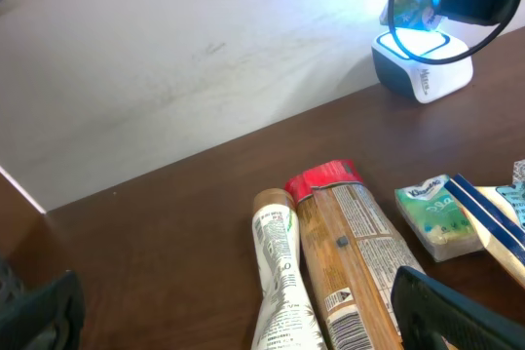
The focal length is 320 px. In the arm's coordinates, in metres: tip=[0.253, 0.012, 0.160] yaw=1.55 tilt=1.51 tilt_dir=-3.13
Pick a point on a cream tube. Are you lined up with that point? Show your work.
Cream tube: at (287, 326)
Going straight down, the gripper lands: below the image
Offset right in the image ≈ -0.017 m
Offset up in the image ≈ 0.073 m
Image right, in the arm's axes = (cos(yaw), sin(yaw)) = (cos(1.55), sin(1.55)) = (0.021, 1.000)
Image up, in the arm's axes = (-sin(yaw), cos(yaw)) = (-1.000, 0.021)
Move = offset right × image right + offset up × image up = -0.017 × (0.021, 1.000) + 0.073 × (-1.000, 0.021) = (-0.073, -0.015) m
New position = tip + move = (0.253, 0.012) + (-0.073, -0.015) = (0.180, -0.003) m
Distance to move = √((-0.073)² + (-0.015)²) = 0.075 m
Lined up (within 0.02 m)? 0.075 ≥ 0.02, so no
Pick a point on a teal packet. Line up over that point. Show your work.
Teal packet: at (436, 218)
Going straight down, the gripper lands: below the image
Offset right in the image ≈ 0.118 m
Offset up in the image ≈ 0.142 m
Image right, in the arm's axes = (cos(yaw), sin(yaw)) = (cos(1.55), sin(1.55)) = (0.021, 1.000)
Image up, in the arm's axes = (-sin(yaw), cos(yaw)) = (-1.000, 0.021)
Move = offset right × image right + offset up × image up = 0.118 × (0.021, 1.000) + 0.142 × (-1.000, 0.021) = (-0.140, 0.121) m
New position = tip + move = (0.253, 0.012) + (-0.140, 0.121) = (0.113, 0.133) m
Distance to move = √((-0.140)² + 0.121²) = 0.185 m
Lined up already (within 0.02 m)? 0.185 ≥ 0.02, so no
